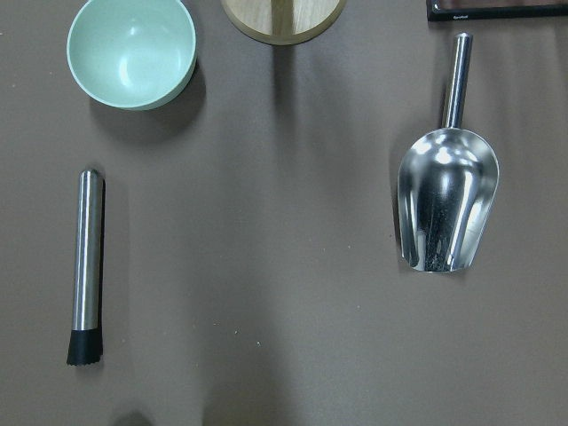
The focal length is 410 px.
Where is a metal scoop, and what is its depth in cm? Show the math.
Position in the image: (448, 172)
Edges: (415, 143), (498, 169)
Span in pixels = sqrt((498 - 415)**2 + (169 - 143)**2) = 87 px
Actual span ~ 8.5 cm
Depth = focal length * actual span / span in pixels = 410 * 8.5 / 87 = 40.1 cm
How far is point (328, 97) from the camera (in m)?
0.460
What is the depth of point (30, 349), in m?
0.450
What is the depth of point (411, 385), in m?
0.426
